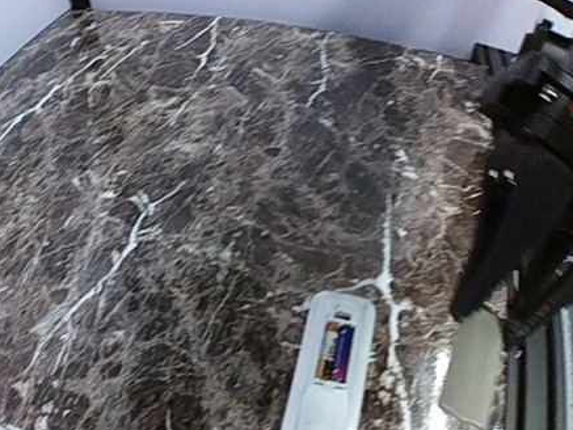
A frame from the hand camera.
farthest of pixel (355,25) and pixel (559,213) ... Pixel (355,25)
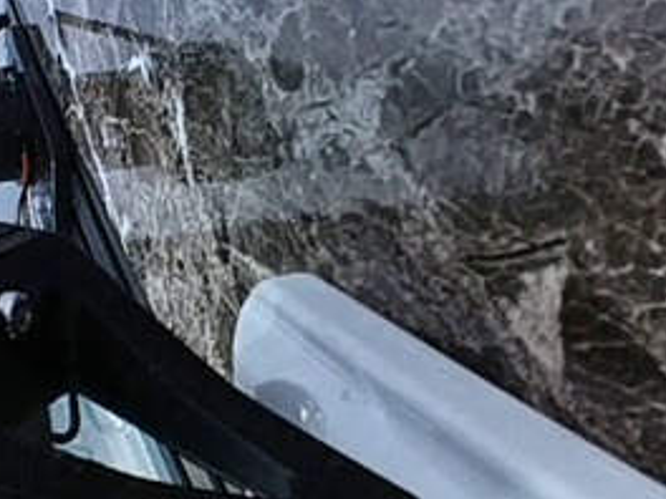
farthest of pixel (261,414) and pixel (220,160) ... Pixel (220,160)
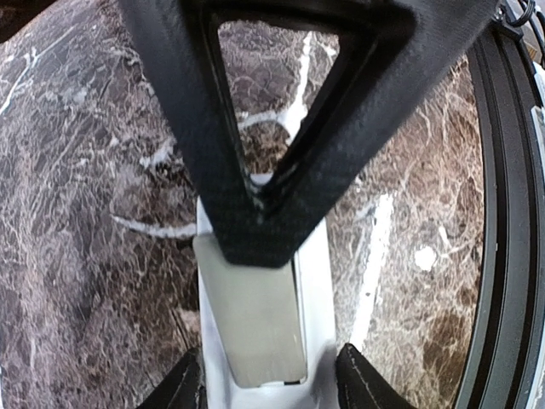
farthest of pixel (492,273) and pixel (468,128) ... Pixel (468,128)
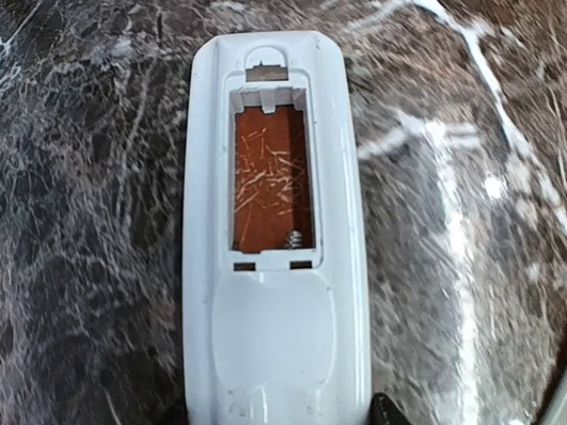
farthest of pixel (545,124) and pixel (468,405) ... Pixel (545,124)
